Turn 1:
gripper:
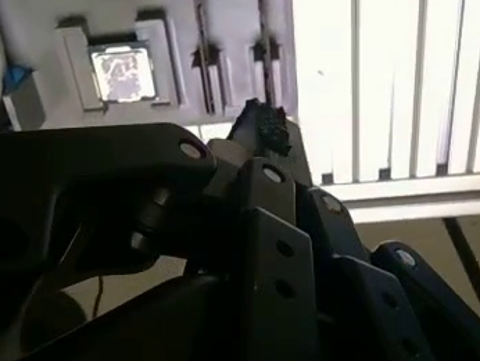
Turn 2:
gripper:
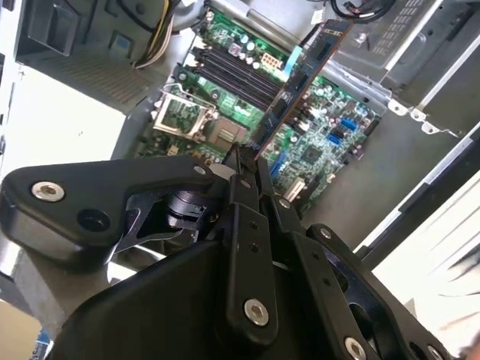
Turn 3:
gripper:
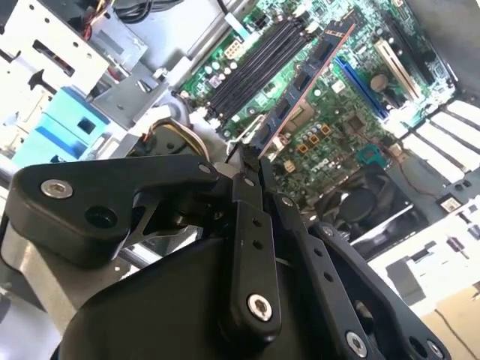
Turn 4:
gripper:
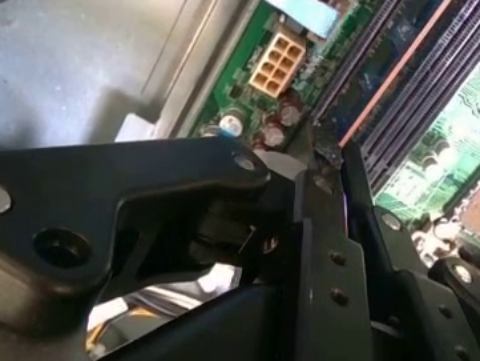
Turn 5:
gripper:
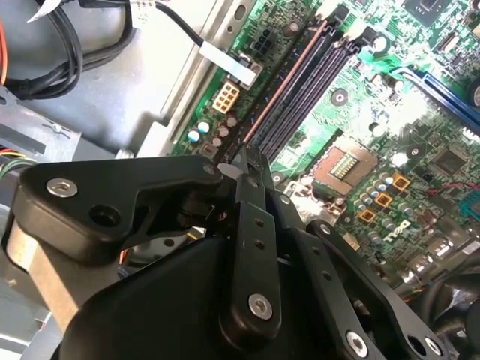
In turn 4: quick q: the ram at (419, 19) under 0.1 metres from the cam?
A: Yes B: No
B: No

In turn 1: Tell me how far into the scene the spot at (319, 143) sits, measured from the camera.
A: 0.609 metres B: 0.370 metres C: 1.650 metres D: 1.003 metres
B: 0.370 metres

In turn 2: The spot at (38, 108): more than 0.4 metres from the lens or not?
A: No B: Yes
A: No

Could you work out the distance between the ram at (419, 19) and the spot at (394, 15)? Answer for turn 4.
0.008 metres

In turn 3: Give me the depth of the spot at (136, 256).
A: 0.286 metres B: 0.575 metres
A: 0.286 metres

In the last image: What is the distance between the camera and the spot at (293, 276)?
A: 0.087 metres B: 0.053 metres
A: 0.087 metres

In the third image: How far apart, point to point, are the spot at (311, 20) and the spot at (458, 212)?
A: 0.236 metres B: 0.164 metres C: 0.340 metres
A: 0.236 metres

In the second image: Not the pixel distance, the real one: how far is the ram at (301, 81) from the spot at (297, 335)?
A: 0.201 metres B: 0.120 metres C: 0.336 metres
B: 0.120 metres

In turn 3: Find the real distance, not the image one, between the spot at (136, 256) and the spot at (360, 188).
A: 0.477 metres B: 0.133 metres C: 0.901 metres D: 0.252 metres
D: 0.252 metres

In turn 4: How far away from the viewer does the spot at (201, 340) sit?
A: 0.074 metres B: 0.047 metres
A: 0.074 metres

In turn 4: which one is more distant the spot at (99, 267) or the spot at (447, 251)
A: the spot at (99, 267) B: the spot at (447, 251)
B: the spot at (447, 251)

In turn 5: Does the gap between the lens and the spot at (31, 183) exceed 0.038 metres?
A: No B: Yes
B: Yes

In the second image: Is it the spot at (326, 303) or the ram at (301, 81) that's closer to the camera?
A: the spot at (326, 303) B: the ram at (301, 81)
A: the spot at (326, 303)

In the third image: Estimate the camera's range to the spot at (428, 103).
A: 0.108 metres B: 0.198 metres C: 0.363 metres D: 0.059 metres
C: 0.363 metres

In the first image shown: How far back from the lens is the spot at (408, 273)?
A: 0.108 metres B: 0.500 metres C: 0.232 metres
A: 0.108 metres

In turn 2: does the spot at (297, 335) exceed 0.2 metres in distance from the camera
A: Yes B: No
B: No

